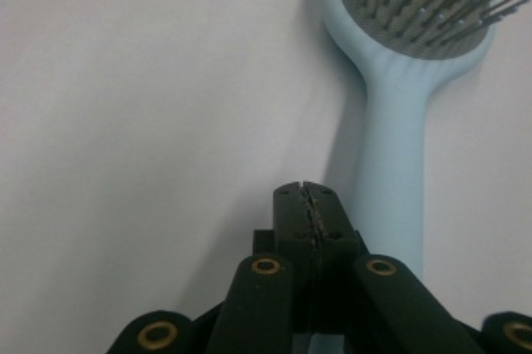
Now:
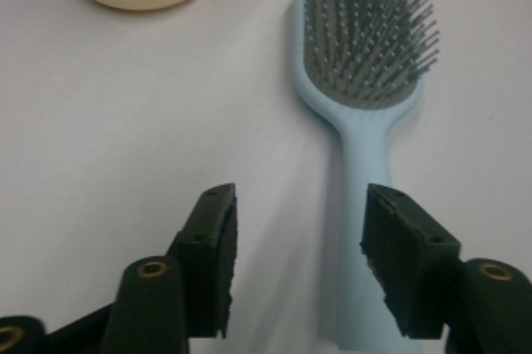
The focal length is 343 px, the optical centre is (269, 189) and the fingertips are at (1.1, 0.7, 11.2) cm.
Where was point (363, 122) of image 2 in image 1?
[406, 74]
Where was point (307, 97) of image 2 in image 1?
[334, 27]
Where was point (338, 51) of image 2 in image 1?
out of view
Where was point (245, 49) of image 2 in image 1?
out of view
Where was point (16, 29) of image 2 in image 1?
out of view
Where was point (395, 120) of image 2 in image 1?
[449, 79]
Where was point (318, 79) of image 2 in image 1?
[353, 3]
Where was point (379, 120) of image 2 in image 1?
[427, 75]
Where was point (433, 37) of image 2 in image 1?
out of view
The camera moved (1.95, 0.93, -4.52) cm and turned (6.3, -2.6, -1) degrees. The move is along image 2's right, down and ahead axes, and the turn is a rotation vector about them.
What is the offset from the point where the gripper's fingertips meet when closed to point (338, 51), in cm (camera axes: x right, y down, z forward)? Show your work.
In image 1: out of view, so can't triangulate
Depth: about 18.7 cm
Right of the camera = (x - centre x) * depth / focal length = (338 - 269) * 18.7 / 343 = 3.8 cm
Down from the camera = (y - centre y) * depth / focal length = (51 - 189) * 18.7 / 343 = -7.5 cm
From the fingertips = (right, down, depth) - fingertips = (3.8, -7.5, 18.7) - (1.1, 0.7, 11.2) = (2.7, -8.2, 7.5) cm
Between the fingers? no
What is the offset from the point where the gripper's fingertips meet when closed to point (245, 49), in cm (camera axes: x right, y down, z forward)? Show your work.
In image 1: out of view, so can't triangulate
Depth: about 21.1 cm
Right of the camera = (x - centre x) * depth / focal length = (245 - 269) * 21.1 / 343 = -1.5 cm
Down from the camera = (y - centre y) * depth / focal length = (49 - 189) * 21.1 / 343 = -8.6 cm
From the fingertips = (right, down, depth) - fingertips = (-1.5, -8.6, 21.1) - (1.1, 0.7, 11.2) = (-2.6, -9.3, 9.9) cm
Between the fingers? no
